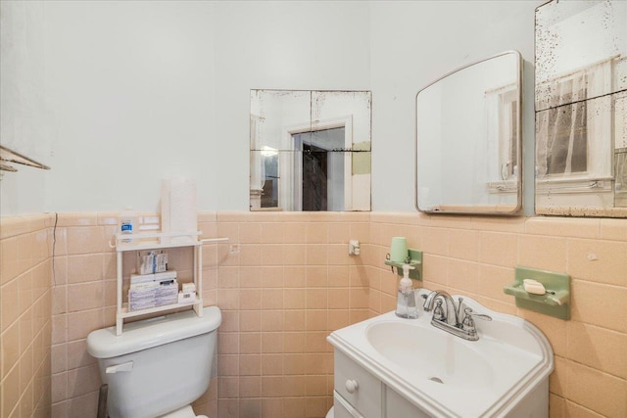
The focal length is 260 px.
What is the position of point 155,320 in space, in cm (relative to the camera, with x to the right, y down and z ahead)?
(-71, 50, 116)

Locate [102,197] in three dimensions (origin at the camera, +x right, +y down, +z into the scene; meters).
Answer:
(-0.92, -0.05, 1.14)

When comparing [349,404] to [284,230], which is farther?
[284,230]

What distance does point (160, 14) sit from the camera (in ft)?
4.12

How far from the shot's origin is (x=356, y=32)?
141 cm

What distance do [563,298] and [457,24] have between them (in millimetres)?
1025

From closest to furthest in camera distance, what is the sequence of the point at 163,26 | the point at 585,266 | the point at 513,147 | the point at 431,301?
the point at 585,266 → the point at 513,147 → the point at 431,301 → the point at 163,26

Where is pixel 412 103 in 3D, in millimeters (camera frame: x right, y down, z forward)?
(459, -488, 1205)

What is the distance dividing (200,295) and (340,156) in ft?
3.19

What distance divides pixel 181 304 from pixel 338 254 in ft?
2.54

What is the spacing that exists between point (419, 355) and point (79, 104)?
1.70 meters

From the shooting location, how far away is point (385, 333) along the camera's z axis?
3.29ft

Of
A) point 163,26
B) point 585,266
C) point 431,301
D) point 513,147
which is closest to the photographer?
point 585,266

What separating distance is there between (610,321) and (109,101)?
188 centimetres

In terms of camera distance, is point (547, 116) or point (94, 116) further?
point (94, 116)

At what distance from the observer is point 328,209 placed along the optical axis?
1.38m

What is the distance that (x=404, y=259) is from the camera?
115 centimetres

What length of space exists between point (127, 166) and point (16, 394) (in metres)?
0.85

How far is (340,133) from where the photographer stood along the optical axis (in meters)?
1.39

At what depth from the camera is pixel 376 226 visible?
4.48 ft

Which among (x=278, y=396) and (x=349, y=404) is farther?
(x=278, y=396)

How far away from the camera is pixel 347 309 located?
4.54 ft

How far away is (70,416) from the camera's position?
1.06 metres
